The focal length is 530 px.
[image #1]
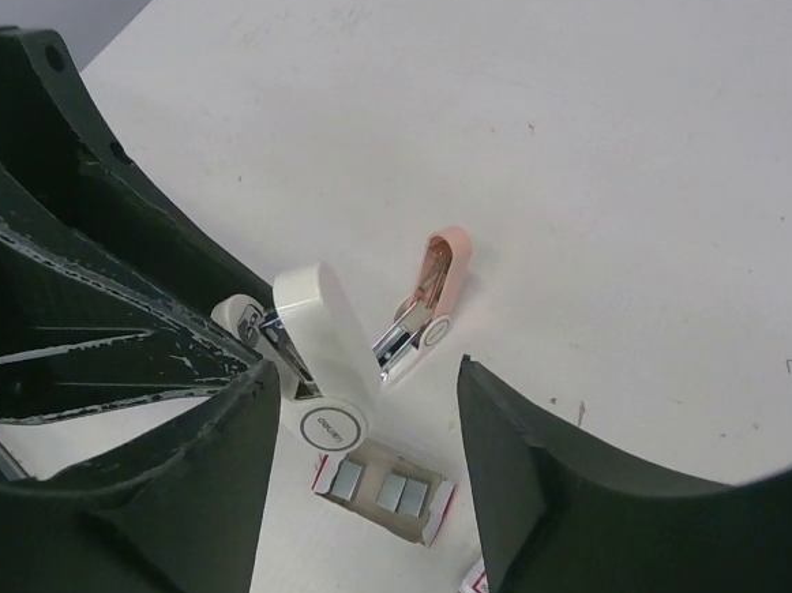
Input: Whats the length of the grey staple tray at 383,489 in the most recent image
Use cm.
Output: 7.3 cm.
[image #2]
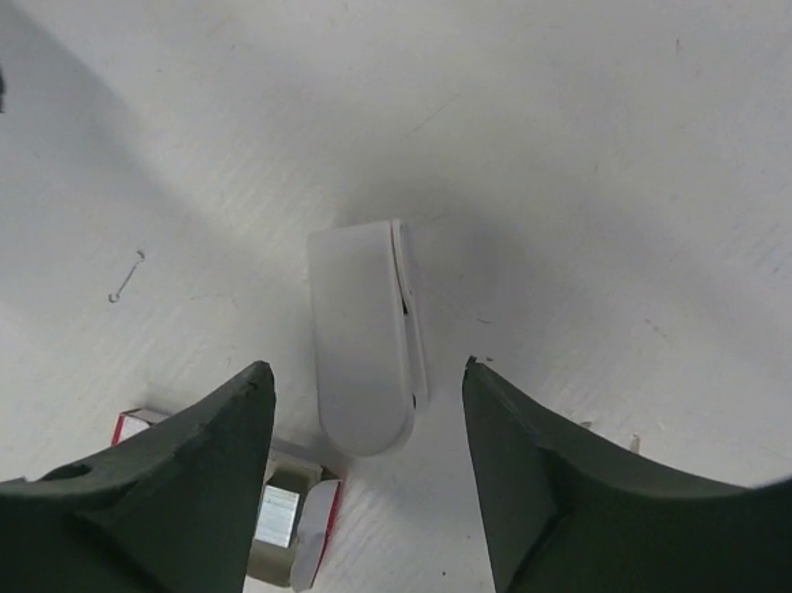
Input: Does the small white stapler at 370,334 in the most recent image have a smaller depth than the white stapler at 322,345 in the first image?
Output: Yep.
